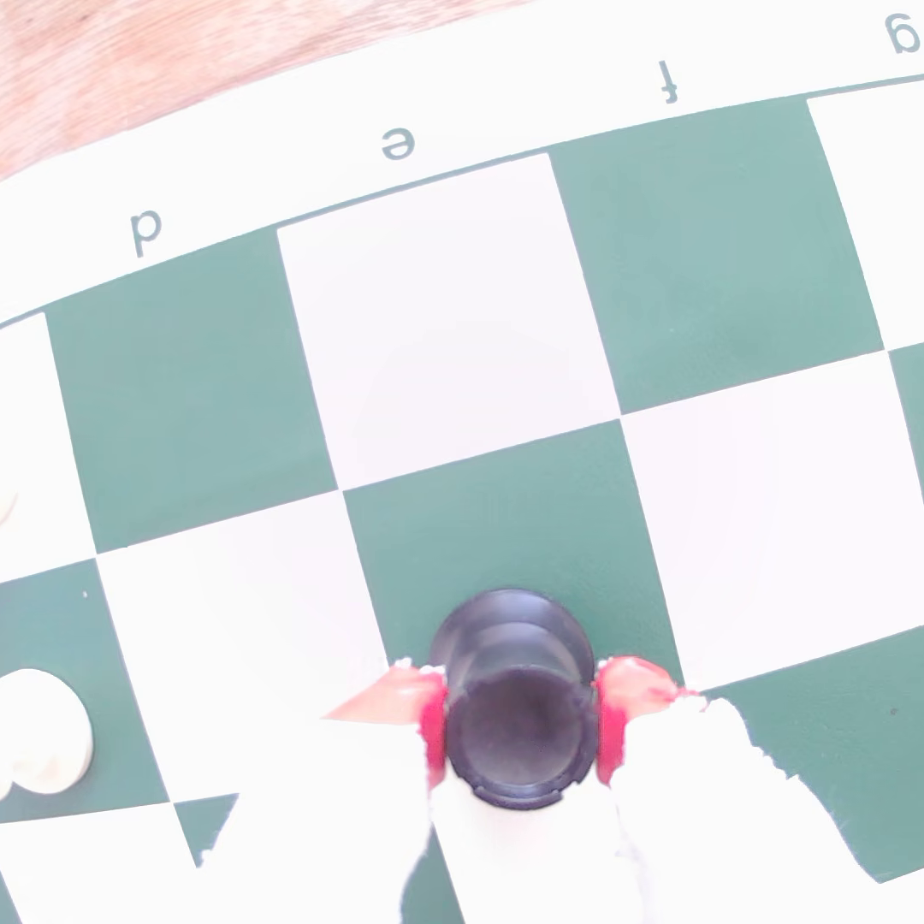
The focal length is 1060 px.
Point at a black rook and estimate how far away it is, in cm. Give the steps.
Position in the image: (512, 701)
Opposite edges: (444, 710), (595, 686)
Apparent size = √((595 − 444)² + (710 − 686)²) = 153 px
Actual size ≈ 1.6 cm
Distance from the camera = focal length × actual size ÷ apparent size = 1060 × 1.6 ÷ 153 = 11.1 cm
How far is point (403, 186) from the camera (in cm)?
13.6
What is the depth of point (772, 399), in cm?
13.4
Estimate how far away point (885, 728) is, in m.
0.134
